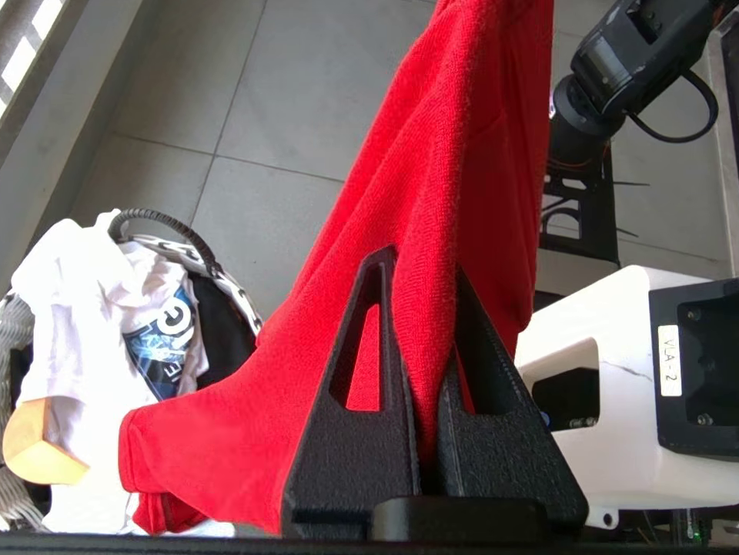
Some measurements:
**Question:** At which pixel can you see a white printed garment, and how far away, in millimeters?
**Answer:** (x=100, y=307), 592mm

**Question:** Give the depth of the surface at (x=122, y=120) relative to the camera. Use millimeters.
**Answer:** 1092mm

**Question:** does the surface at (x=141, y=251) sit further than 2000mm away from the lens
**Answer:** nope

